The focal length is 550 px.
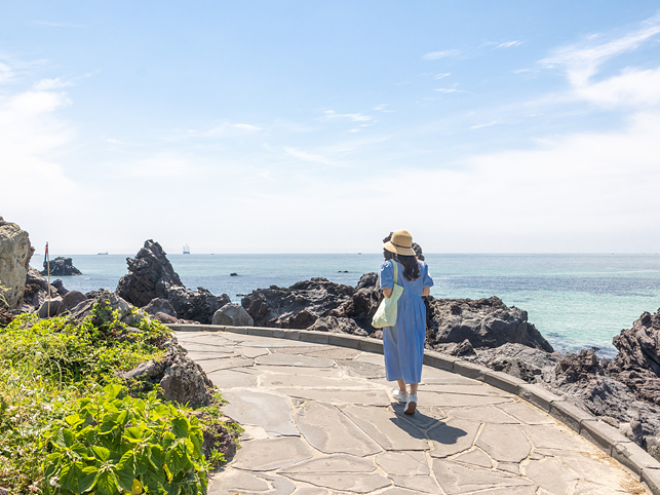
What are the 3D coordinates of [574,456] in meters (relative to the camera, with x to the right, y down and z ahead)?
(2.32, 1.99, 5.13)

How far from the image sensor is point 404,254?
245 inches

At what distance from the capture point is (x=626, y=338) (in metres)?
12.9

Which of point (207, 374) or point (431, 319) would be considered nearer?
point (207, 374)

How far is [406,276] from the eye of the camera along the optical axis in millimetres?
6229

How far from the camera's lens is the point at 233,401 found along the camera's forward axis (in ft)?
21.1

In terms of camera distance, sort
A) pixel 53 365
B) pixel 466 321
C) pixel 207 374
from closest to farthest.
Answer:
1. pixel 53 365
2. pixel 207 374
3. pixel 466 321

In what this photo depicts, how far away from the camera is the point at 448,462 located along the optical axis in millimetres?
4834

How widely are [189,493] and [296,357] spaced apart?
18.0 ft

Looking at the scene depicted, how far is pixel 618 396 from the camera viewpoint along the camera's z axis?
792 cm

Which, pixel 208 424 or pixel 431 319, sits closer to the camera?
pixel 208 424

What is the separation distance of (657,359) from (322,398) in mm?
9309

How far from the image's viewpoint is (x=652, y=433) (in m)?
6.47

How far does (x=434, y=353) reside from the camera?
29.2 ft

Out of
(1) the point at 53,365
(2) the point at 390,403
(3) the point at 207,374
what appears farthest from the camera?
(3) the point at 207,374

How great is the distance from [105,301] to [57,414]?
2.83 metres

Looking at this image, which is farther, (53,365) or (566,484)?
(53,365)

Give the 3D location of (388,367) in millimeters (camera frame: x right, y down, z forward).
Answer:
(687, 1392, 6364)

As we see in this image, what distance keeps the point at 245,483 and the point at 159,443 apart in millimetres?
1165

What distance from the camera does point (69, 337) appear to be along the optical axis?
555 centimetres

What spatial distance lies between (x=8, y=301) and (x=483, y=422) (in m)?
7.81

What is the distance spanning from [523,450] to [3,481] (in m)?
4.24

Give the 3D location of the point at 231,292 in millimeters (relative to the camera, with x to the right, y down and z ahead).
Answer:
(-10234, 4725, 58318)
